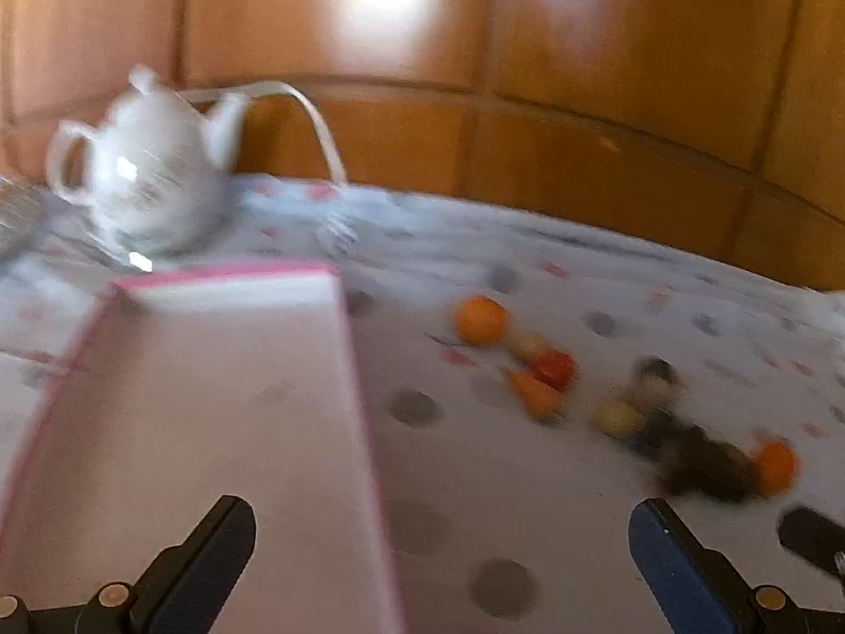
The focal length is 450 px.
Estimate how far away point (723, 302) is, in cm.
42.2
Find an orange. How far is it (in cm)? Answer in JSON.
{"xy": [482, 318], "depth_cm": 31.4}
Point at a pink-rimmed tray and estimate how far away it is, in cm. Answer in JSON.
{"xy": [211, 479], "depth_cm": 20.2}
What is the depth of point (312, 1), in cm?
36.5
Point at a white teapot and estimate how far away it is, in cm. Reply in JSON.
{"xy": [149, 171], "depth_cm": 32.0}
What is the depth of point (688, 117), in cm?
43.5
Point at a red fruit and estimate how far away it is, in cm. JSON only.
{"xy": [553, 369], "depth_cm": 29.5}
